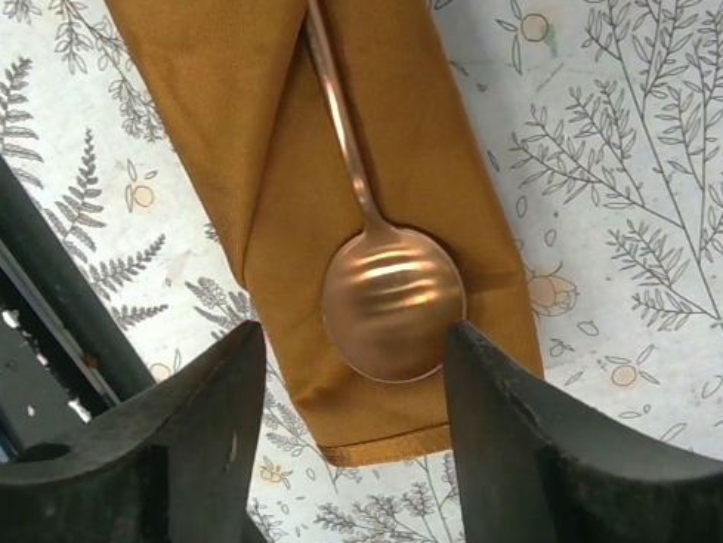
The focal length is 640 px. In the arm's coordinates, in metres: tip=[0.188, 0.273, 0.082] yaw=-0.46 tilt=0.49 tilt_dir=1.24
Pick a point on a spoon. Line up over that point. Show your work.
Spoon: pixel (391, 293)
Where the gripper would land: (369, 237)
Error right in the image ≈ 0.008 m
Error up in the image ≈ -0.016 m
Image right, in the arm's axes = (cos(yaw), sin(yaw)) = (cos(-0.46), sin(-0.46)) = (0.896, -0.444)
Image up, in the arm's axes = (-sin(yaw), cos(yaw)) = (0.444, 0.896)
Move = error right * image right + error up * image up = 0.008 * (0.896, -0.444) + (-0.016) * (0.444, 0.896) = (0.000, -0.018) m
Target = tip + move = (0.188, 0.273) + (0.000, -0.018) = (0.188, 0.255) m
Length of the move = sqrt(0.000^2 + (-0.018)^2) = 0.018 m
Lined up before the move (within 0.02 m)? 0.018 < 0.02, so yes
